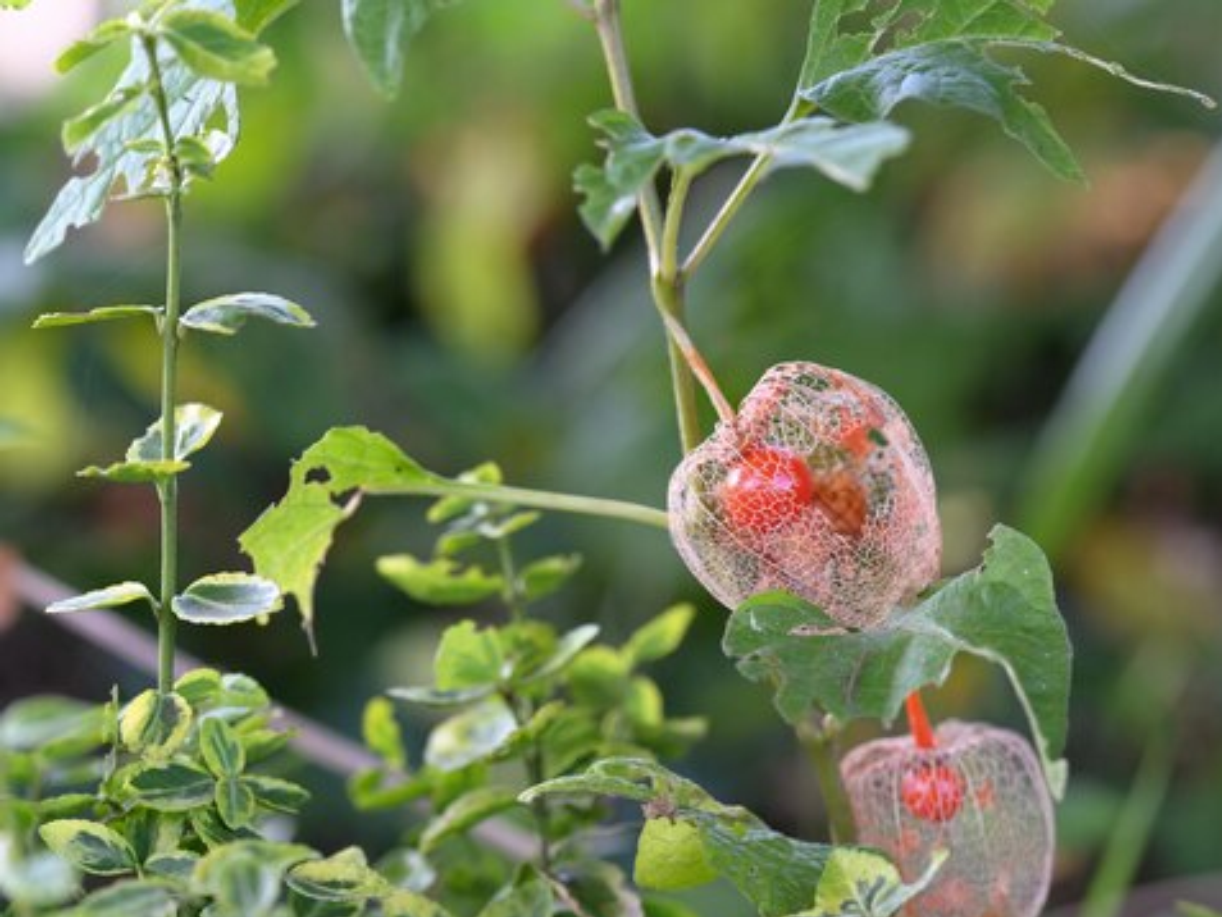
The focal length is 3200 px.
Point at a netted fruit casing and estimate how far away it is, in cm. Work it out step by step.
Location: (810, 498)
Opposite edges: (675, 472), (938, 523)
Apparent size = √((938 − 675)² + (523 − 472)²) = 268 px
True size ≈ 4.6 cm
Depth = focal length × true size ÷ apparent size = 3200 × 4.6 ÷ 268 = 54.9 cm
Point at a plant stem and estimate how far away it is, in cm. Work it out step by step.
Location: (170, 377)
Opposite edges: (154, 39), (170, 690)
Apparent size = √((170 − 154)² + (690 − 39)²) = 651 px
True size ≈ 11.0 cm
Depth = focal length × true size ÷ apparent size = 3200 × 11.0 ÷ 651 = 54.1 cm
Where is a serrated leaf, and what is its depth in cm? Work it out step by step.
Location: (920, 646)
Opposite edges: (728, 654), (1067, 641)
Apparent size = √((1067 − 728)² + (654 − 641)²) = 339 px
True size ≈ 5.5 cm
Depth = focal length × true size ÷ apparent size = 3200 × 5.5 ÷ 339 = 51.9 cm
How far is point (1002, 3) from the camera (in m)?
0.56
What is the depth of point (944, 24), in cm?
55.5
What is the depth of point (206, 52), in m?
0.50
